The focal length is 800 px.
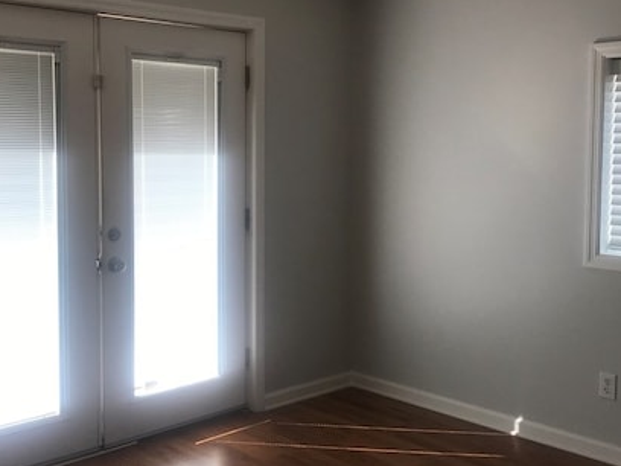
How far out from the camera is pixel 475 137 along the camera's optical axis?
414 centimetres

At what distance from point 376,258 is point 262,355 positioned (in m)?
0.90

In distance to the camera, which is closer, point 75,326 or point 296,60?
point 75,326

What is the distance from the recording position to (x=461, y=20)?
4129mm

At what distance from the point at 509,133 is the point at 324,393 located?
5.84ft

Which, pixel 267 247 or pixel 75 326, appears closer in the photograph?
pixel 75 326

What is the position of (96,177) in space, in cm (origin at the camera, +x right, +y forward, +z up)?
(-94, 346, 24)

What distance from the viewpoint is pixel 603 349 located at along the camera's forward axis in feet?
12.4

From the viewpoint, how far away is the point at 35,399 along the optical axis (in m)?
3.38

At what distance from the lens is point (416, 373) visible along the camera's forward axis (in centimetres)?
451

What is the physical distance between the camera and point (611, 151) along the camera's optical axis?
3719mm

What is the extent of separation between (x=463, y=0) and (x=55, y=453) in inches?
115

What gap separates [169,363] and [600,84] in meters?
2.37

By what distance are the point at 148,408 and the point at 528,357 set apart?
1.86 meters

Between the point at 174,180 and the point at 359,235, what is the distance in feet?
4.40

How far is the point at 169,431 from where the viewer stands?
154 inches

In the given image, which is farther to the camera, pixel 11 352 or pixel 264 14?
pixel 264 14

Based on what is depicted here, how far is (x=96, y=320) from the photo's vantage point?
3540 mm

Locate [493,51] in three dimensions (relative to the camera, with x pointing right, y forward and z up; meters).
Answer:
(0.90, 4.03, 0.90)

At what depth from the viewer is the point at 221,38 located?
394 centimetres

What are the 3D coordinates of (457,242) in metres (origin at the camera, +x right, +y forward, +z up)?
(0.76, 4.28, -0.05)
